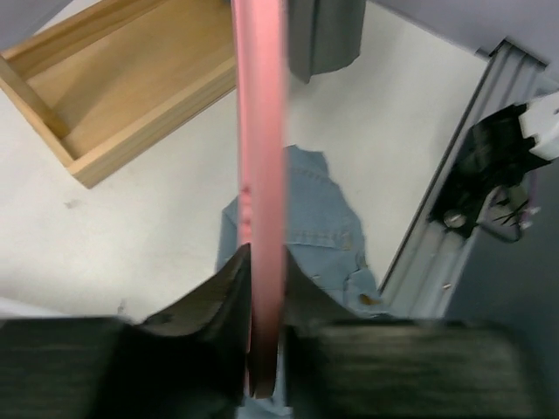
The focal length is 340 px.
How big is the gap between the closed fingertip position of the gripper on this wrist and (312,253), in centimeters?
27.1

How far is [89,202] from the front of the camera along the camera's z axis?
494mm

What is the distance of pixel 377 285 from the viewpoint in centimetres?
48.9

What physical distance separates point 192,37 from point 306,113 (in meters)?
0.243

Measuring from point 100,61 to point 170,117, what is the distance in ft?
0.594

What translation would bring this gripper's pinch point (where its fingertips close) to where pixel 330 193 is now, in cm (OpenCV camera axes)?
(7.6, -4.4, 31.5)

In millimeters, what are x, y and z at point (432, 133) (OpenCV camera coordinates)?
(263, -136, 578)

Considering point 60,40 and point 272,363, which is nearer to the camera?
point 272,363

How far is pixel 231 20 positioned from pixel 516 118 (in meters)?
0.482

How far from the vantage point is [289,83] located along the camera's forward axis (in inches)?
23.10

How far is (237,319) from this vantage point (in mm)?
93

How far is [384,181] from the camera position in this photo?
54.2 cm

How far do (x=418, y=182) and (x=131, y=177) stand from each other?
445mm

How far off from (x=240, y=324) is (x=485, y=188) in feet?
1.690

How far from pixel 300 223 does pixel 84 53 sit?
0.469 metres

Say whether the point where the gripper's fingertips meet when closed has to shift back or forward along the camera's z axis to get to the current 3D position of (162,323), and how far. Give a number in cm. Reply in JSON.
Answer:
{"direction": "back", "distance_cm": 8.0}

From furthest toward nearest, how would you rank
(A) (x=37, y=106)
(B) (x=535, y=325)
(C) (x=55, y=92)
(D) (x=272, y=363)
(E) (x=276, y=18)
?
(C) (x=55, y=92)
(B) (x=535, y=325)
(A) (x=37, y=106)
(D) (x=272, y=363)
(E) (x=276, y=18)

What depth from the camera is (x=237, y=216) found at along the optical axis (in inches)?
18.61

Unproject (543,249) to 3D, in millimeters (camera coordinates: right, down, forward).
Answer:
(415, 56, 529)

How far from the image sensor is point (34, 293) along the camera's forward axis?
44.9 centimetres

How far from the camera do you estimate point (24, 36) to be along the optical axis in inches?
22.93

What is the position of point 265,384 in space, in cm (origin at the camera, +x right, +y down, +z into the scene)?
(-0.4, 5.1, 10.3)

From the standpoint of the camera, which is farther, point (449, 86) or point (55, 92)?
point (449, 86)

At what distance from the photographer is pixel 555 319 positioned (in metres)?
0.496

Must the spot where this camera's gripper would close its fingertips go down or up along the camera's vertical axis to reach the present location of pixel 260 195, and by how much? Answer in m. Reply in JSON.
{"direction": "up", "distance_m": 0.021}

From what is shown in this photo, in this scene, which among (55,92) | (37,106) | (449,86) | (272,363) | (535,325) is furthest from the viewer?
(449,86)

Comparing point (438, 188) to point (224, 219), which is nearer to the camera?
point (224, 219)
